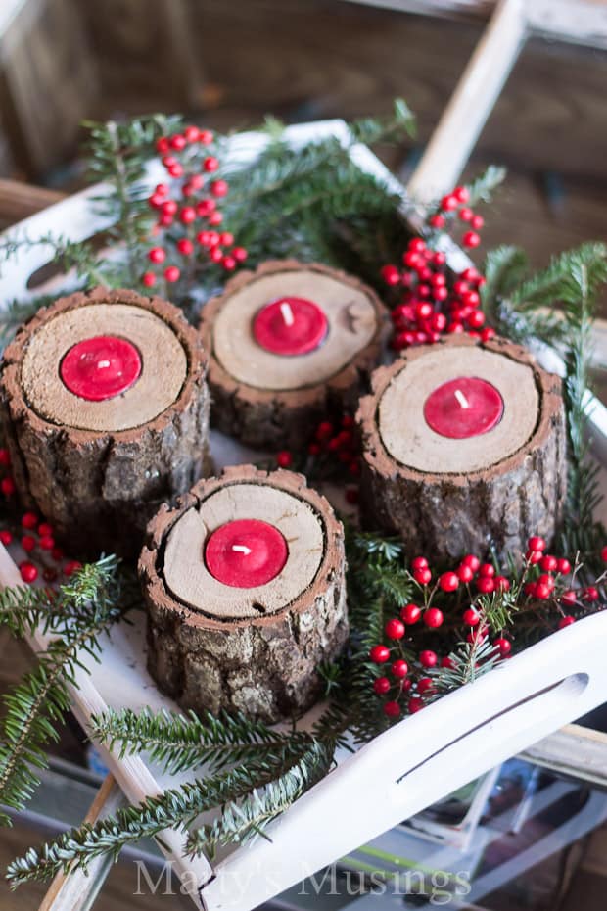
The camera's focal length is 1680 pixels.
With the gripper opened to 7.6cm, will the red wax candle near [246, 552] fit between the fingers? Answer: Yes.
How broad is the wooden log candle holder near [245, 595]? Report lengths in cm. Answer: 9
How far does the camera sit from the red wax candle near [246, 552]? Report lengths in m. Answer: 0.76
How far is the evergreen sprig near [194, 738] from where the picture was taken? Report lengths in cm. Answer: 76
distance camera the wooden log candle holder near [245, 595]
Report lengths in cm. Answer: 75
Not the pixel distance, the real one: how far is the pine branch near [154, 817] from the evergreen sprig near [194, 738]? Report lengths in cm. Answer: 4
